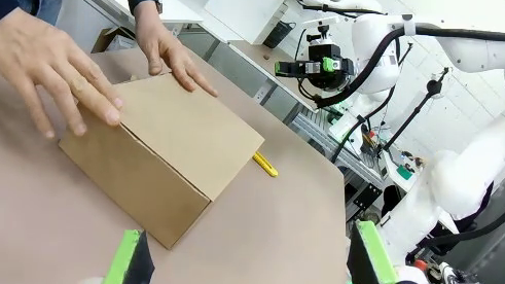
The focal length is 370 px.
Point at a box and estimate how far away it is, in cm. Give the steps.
Pixel: (179, 145)
Edge pixels: (122, 110), (218, 196)
Apparent size = sqrt((218 - 122)^2 + (196 - 110)^2) = 129 px
True size: about 13.7 cm
Depth = focal length * true size / apparent size = 370 * 13.7 / 129 = 39.3 cm
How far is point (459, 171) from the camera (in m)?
0.67
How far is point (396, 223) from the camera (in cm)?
78.6
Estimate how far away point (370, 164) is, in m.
1.88
